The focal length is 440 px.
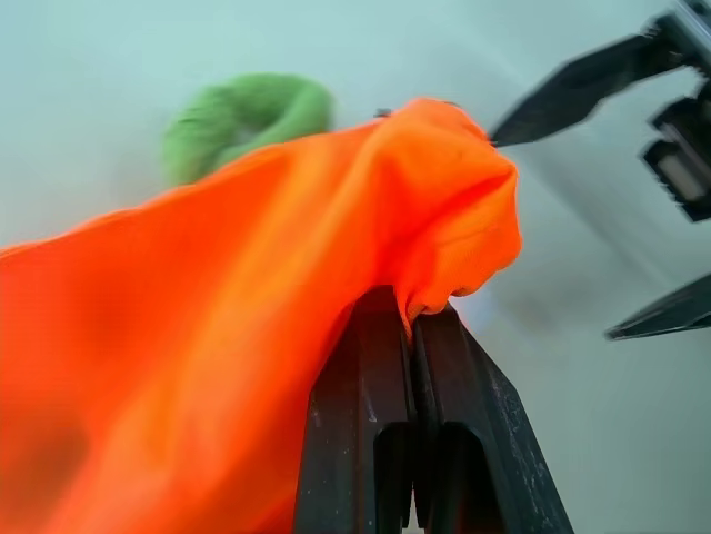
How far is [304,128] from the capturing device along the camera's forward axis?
180mm

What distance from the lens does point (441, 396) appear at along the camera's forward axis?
0.206ft

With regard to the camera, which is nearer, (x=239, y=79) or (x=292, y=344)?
(x=292, y=344)

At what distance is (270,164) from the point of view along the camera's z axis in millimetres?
101

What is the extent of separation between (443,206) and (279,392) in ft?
0.140

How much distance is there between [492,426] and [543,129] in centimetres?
13.7

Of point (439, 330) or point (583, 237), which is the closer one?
point (439, 330)

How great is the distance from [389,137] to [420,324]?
34 mm

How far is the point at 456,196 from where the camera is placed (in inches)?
3.07

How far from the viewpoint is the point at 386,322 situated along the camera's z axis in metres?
0.073

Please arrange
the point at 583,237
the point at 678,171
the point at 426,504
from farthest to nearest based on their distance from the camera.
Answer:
1. the point at 583,237
2. the point at 678,171
3. the point at 426,504

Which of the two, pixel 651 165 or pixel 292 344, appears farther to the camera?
pixel 651 165

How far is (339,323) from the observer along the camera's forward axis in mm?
77

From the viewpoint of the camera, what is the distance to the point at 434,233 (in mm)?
78

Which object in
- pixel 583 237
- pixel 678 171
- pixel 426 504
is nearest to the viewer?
pixel 426 504

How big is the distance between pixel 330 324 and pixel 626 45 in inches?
6.53

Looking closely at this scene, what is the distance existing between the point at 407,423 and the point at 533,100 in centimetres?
14.0

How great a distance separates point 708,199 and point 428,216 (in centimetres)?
14.0

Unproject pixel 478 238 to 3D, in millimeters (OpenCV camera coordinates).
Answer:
(21, -5, 76)

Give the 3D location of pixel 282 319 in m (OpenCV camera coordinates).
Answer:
(-0.012, 0.009, 0.074)

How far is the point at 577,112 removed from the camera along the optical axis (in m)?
0.163

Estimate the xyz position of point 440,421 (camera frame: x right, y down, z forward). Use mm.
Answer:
(12, 21, 60)

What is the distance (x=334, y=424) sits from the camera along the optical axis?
60 mm
